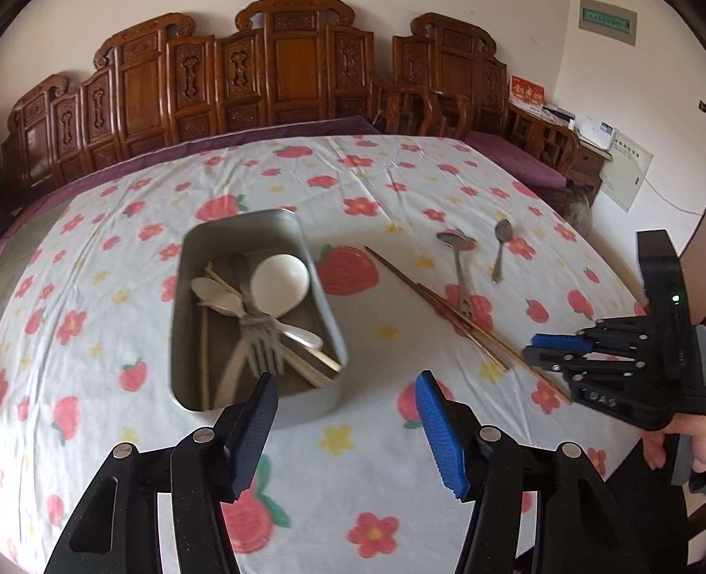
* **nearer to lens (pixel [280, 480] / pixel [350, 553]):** Pixel [350, 553]
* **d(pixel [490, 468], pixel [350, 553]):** 15.3 cm
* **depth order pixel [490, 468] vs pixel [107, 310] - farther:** Pixel [107, 310]
